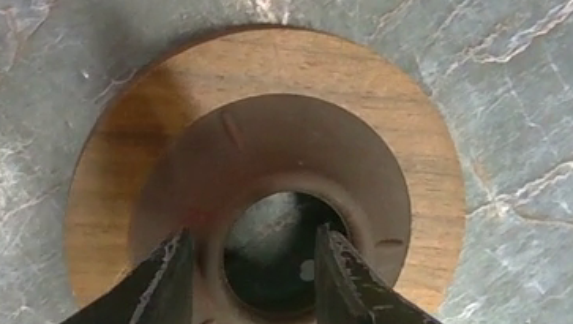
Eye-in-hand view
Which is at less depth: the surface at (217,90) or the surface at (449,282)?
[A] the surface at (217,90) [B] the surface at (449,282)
[A] the surface at (217,90)

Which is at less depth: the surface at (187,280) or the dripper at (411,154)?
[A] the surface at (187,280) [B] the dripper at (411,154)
[A] the surface at (187,280)

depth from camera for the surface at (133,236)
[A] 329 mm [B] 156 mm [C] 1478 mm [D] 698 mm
[B] 156 mm

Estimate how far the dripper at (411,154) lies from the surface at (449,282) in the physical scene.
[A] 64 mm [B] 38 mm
[B] 38 mm

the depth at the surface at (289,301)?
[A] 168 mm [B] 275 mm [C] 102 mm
[A] 168 mm

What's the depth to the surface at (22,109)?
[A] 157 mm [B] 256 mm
[A] 157 mm

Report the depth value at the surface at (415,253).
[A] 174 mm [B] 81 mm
[A] 174 mm

